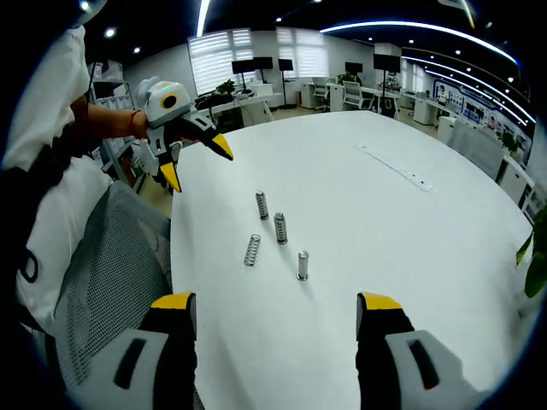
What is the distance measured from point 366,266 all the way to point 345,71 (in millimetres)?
6376

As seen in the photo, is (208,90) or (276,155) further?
(208,90)

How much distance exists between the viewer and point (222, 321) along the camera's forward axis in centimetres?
19.7

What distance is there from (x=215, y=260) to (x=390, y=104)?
4.53m

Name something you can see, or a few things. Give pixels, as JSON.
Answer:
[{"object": "mesh chair", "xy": [111, 266]}]

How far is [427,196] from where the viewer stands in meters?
0.33

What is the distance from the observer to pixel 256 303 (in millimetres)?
214

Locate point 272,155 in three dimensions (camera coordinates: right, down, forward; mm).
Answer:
(-15, -172, 531)

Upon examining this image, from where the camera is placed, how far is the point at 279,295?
220 millimetres

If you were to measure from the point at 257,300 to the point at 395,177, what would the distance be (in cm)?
42.9

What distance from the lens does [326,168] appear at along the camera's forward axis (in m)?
0.44

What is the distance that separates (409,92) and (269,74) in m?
4.95

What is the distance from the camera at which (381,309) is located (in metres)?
0.08

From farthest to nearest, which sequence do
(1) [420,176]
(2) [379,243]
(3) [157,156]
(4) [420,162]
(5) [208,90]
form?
(5) [208,90] > (4) [420,162] > (1) [420,176] > (2) [379,243] > (3) [157,156]

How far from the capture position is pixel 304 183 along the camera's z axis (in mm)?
402

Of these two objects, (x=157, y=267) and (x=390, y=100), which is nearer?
(x=157, y=267)

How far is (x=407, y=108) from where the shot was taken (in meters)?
4.21

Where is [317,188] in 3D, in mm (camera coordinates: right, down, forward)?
(88, -50, 382)
